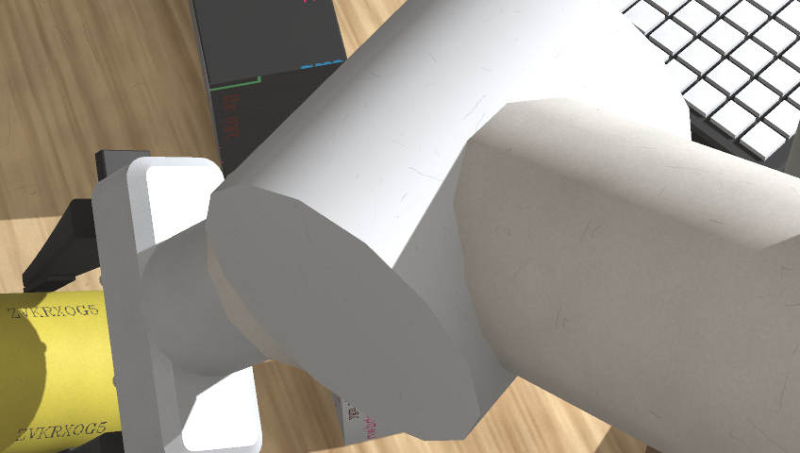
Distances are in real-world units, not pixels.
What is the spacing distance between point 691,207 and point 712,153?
2.5 centimetres

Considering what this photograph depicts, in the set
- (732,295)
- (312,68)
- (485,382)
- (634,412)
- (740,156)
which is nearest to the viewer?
(732,295)

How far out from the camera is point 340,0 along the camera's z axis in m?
0.939

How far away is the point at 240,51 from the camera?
795 mm

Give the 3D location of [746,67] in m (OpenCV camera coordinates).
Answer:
(0.178, -0.081, 0.888)

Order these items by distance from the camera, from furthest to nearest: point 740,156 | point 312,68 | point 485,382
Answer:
1. point 740,156
2. point 312,68
3. point 485,382

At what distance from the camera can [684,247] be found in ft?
1.167

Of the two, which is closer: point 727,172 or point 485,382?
point 727,172

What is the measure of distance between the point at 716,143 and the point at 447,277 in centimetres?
49.4

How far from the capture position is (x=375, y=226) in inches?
15.54

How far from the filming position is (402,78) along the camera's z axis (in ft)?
1.380

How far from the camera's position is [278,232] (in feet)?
1.374

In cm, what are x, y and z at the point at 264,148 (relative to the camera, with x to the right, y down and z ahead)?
(-3.4, -1.9, 42.9)

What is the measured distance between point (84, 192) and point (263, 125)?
11.1cm

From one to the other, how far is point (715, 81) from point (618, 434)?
0.663 feet

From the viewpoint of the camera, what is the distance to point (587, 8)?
16.97 inches

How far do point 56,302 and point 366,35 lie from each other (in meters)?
0.340

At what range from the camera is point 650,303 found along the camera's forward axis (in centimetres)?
35.6

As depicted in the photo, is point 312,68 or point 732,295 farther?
point 312,68

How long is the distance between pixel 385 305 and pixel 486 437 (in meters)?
0.392

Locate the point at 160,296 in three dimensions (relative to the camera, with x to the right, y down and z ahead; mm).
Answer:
(-73, 21, 526)

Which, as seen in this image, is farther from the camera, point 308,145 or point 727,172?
point 308,145

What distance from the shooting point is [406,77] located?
420 millimetres
